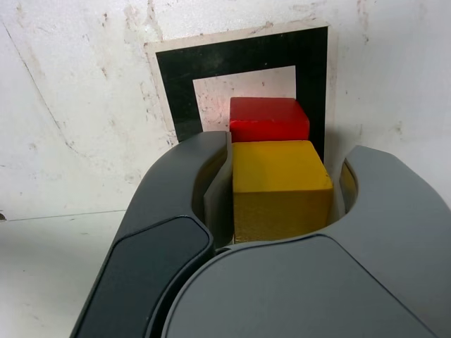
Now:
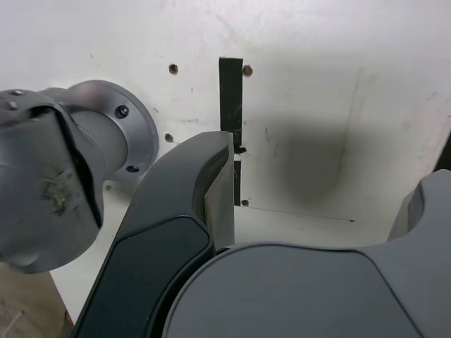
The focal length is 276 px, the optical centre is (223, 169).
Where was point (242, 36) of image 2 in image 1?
out of view
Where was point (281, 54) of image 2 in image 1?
out of view
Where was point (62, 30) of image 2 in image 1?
out of view
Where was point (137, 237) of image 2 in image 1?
on the gripper
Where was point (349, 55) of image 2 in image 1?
out of view
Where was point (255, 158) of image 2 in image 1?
out of view
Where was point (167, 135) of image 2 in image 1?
out of view
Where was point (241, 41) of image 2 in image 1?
out of view
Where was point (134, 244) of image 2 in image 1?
on the gripper
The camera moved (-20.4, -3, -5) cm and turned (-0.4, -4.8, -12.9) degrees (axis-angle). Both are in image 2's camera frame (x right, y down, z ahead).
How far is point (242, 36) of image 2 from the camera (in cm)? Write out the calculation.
In image 1: out of view, so can't triangulate
Depth: about 21.9 cm
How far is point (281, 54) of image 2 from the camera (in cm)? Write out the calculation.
In image 1: out of view, so can't triangulate
Depth: about 22.0 cm
